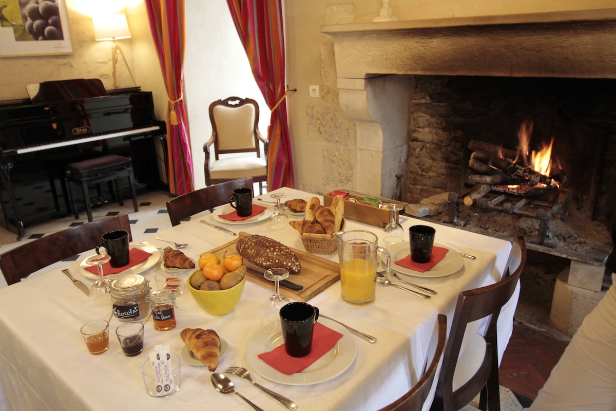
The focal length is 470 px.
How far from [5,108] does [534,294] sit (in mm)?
3802

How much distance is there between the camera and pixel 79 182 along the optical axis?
375 cm

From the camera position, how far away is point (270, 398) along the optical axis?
0.90 meters

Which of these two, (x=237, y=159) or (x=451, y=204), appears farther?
(x=237, y=159)

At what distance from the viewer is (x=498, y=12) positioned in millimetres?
2395

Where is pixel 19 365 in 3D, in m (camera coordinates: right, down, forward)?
(-0.70, 0.39, 1.14)

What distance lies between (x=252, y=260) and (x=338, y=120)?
6.90 feet

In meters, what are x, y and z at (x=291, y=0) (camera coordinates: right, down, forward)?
(-0.12, -1.44, 3.29)

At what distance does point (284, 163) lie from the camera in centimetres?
366

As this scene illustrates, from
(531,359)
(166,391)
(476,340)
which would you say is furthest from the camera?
(531,359)

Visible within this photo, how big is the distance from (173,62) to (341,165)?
1.83 metres

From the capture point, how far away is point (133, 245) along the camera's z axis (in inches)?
62.8

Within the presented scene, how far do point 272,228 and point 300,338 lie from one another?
79 cm

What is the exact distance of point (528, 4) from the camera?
7.52 ft

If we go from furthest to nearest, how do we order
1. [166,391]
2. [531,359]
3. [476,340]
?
[531,359] > [476,340] > [166,391]

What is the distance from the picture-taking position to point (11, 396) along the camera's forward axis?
1.23 meters

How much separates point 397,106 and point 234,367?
247 cm

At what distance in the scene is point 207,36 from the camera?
4316 millimetres

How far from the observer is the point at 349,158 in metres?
3.36

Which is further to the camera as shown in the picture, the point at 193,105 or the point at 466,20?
the point at 193,105

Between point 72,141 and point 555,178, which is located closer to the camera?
point 555,178

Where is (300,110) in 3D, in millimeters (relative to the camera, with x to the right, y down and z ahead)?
(-57, -725, 3549)

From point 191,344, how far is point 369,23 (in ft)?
7.03
